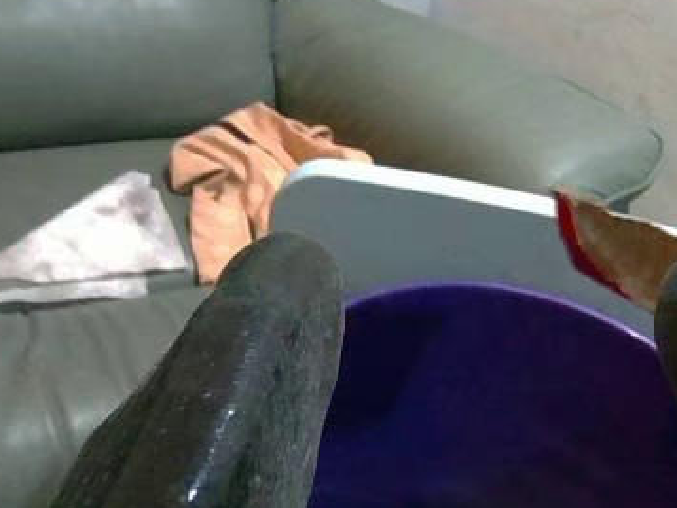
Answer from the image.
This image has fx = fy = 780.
further back: point column 334, row 76 or point column 109, row 321: point column 334, row 76
point column 118, row 215 camera distance: 783 mm
3D dist point column 109, row 321 to point column 71, row 127: 349 mm
point column 270, row 272 z-depth: 86 mm
point column 55, row 298/point column 71, row 127 farther from lens: point column 71, row 127
